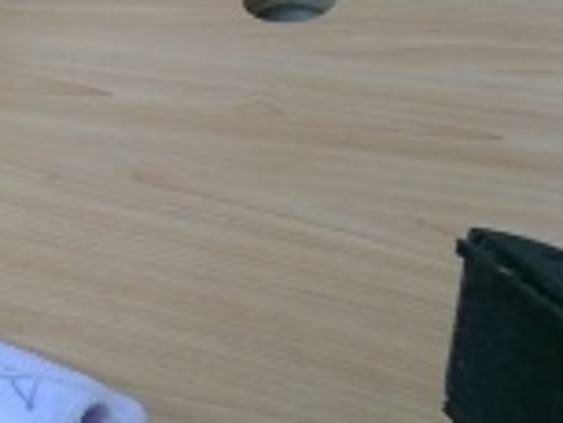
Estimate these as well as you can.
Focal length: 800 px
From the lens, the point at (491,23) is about forty-one centimetres away.
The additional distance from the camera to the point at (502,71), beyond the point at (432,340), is eleven centimetres.
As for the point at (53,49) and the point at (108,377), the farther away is the point at (53,49).
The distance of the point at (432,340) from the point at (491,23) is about twenty centimetres.
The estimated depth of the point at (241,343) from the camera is twenty-seven centimetres.
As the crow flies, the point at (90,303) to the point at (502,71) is twenty-two centimetres.
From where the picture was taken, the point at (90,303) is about twenty-eight centimetres away.
